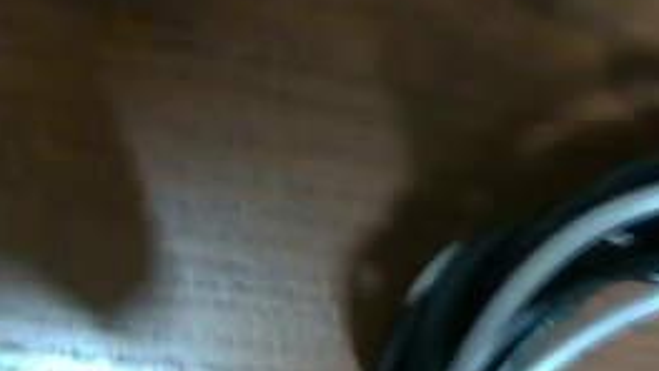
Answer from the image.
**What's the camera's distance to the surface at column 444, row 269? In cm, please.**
11.4

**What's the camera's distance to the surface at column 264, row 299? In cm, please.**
11.8

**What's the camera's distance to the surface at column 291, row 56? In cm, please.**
10.9

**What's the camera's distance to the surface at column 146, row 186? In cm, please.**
10.9

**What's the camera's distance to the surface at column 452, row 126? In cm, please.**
11.8

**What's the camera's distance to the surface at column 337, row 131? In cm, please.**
11.4

